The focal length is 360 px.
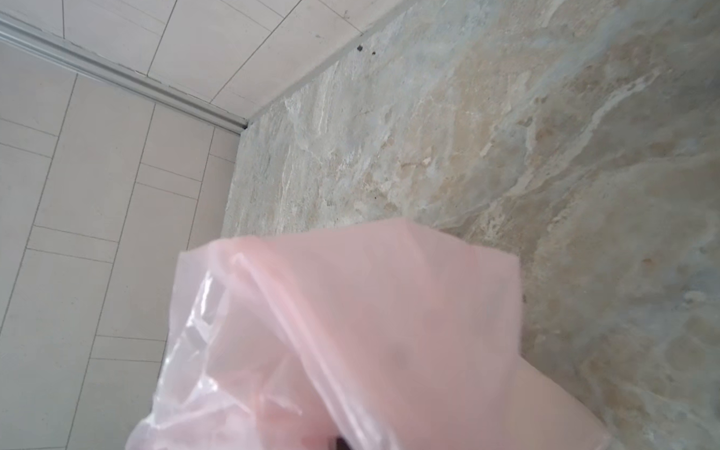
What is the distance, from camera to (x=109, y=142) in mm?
657

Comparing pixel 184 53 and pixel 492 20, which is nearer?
pixel 492 20

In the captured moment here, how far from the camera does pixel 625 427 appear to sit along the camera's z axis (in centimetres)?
18.4

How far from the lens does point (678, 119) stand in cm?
19.5

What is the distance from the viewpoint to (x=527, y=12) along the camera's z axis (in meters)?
0.28

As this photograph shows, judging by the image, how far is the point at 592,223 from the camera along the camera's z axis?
0.21 metres

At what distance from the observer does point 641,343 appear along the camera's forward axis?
0.19 meters

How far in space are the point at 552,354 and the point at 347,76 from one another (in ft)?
1.22

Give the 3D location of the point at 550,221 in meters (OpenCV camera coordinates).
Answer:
(0.113, -0.002, 0.231)

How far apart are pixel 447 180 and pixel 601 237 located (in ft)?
0.38

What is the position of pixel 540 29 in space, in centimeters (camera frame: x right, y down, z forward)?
(12.5, -12.9, 26.5)

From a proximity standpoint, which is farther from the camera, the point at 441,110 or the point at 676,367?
the point at 441,110

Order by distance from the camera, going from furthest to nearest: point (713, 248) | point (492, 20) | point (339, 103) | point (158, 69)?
point (158, 69), point (339, 103), point (492, 20), point (713, 248)

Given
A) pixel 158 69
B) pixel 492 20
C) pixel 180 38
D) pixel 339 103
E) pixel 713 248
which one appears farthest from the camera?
pixel 158 69

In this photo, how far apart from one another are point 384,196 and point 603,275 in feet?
0.63

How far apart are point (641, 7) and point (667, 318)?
0.16m

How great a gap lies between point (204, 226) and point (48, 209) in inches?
10.85

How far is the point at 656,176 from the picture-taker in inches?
7.75

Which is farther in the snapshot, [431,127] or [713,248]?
[431,127]

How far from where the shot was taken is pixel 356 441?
0.09 meters

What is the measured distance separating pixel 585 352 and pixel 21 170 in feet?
2.66

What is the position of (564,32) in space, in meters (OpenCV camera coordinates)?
(0.133, -0.119, 0.250)

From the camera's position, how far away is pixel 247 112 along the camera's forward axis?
740 millimetres
